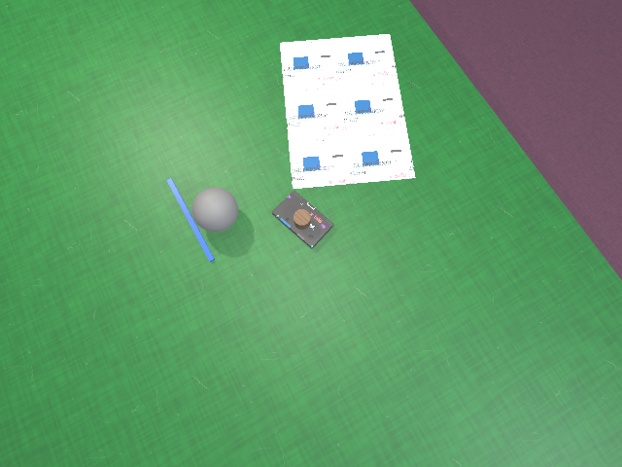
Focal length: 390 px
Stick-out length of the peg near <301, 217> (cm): 2.4
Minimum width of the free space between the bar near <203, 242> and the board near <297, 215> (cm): 11.7
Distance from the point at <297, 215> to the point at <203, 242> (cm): 16.0
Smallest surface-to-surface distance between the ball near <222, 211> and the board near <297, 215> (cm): 5.4
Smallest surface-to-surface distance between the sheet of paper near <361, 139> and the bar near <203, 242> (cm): 16.9
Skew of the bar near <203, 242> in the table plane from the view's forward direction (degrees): 30
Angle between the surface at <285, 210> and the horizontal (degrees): 0
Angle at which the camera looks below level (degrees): 75
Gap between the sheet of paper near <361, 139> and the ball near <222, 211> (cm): 9.9
